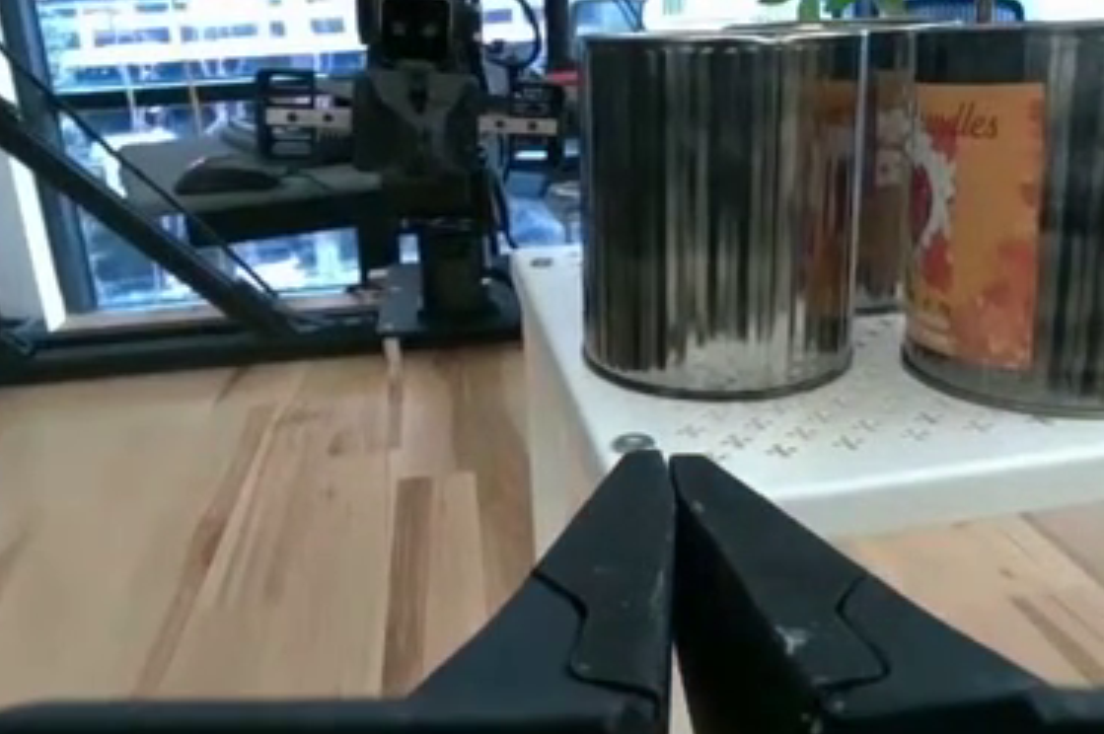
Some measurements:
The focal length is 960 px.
What's the physical length of the orange label near [975, 155] in m? Roughly is fine. Digits only.
0.07
Depth reading at the orange label near [975, 155] in m? Roughly is fine. Digits only.
0.22
